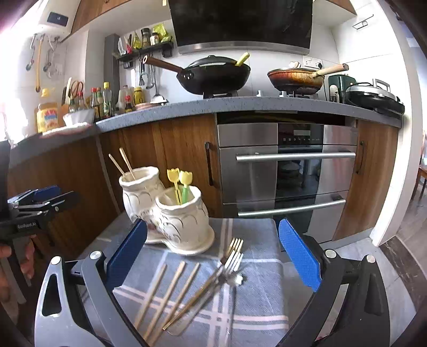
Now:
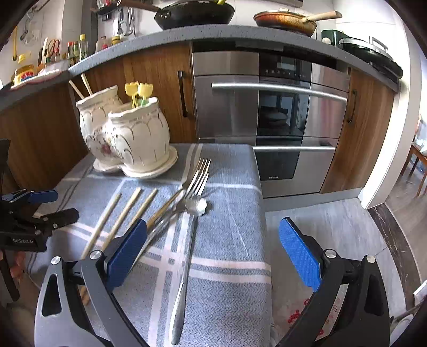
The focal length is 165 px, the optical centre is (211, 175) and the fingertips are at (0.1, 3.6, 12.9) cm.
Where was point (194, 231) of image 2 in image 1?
[234, 298]
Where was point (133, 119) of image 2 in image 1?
[183, 212]
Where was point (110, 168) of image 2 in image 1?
[154, 241]
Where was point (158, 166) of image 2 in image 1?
[200, 244]
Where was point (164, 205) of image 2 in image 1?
[209, 279]
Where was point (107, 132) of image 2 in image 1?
[154, 215]
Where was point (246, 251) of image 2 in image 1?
[272, 309]
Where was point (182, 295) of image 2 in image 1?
[229, 340]
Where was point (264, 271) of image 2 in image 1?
[284, 321]
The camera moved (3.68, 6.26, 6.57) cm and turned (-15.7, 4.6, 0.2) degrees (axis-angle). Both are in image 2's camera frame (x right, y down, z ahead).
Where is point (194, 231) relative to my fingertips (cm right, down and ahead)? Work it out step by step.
Same point in image 1: (234, 298)
Lens distortion: too large to triangulate
Depth ~ 17.8 cm
Right of the camera ~ -2.0 cm
Down from the camera ~ 6.4 cm
Offset = (right, down, depth) - fingertips = (-2.0, 6.4, 17.8) - (0.1, 3.6, 12.9) = (-2.1, 2.8, 4.9) cm
Between the fingers? no
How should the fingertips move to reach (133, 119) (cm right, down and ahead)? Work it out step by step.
Same point in image 1: (183, 212)
Lens distortion: too large to triangulate
Depth ~ 19.0 cm
Right of the camera ~ -10.2 cm
Down from the camera ~ -7.3 cm
Offset = (right, down, depth) - fingertips = (-10.2, -7.3, 19.0) - (0.1, 3.6, 12.9) = (-10.3, -10.9, 6.1) cm
Between the fingers? no
